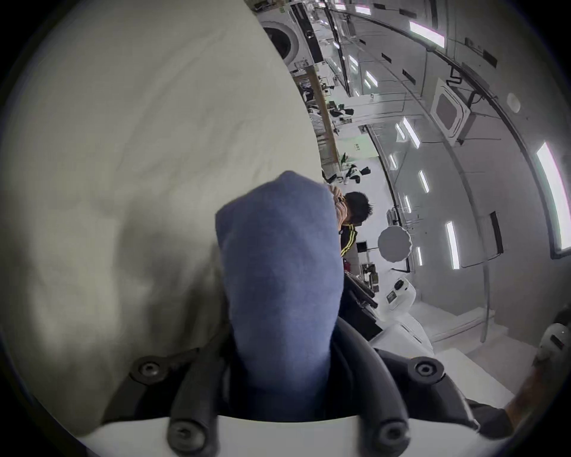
The distance from the surface at (x=430, y=217) to the surface at (x=365, y=297) is 8.73 metres.
Looking through the camera, the surface at (x=365, y=297) is about 0.18 metres away.
The surface at (x=412, y=108) sits 4.44 metres from the camera.
